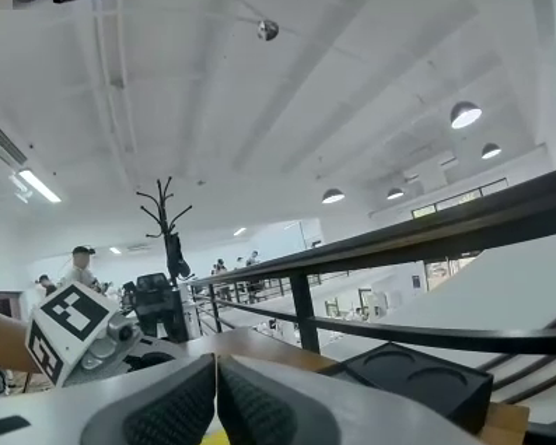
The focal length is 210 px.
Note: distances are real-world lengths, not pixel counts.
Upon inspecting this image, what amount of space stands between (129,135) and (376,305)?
924.2 centimetres

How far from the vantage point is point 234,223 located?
5.798 m

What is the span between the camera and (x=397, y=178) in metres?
7.505

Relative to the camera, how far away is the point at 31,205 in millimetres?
2809

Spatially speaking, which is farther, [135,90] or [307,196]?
[307,196]

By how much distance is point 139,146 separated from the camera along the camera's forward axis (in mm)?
3478

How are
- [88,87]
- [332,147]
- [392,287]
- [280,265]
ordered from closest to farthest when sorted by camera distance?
[280,265]
[88,87]
[332,147]
[392,287]

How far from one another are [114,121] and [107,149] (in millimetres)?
935

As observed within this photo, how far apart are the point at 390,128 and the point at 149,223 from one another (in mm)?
6634

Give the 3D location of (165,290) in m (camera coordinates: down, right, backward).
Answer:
(0.819, -1.319, -2.192)

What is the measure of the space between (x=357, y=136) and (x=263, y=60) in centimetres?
340.1

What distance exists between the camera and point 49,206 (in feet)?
10.486

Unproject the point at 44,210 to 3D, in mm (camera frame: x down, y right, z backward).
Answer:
(-496, -5529, -3107)

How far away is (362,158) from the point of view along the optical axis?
6.613 metres

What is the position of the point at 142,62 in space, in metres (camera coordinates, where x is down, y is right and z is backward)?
(-2.232, -1.610, -2.090)

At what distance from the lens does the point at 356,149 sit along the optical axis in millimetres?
6081

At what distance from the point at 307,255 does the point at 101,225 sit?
5.432m

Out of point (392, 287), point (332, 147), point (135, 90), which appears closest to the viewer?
point (135, 90)

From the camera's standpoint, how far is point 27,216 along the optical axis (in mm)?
2827

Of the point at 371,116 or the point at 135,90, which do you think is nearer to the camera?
the point at 135,90

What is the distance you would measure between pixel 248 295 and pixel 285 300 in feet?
3.701

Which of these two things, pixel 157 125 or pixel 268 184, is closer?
pixel 157 125

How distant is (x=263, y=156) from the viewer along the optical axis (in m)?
5.574
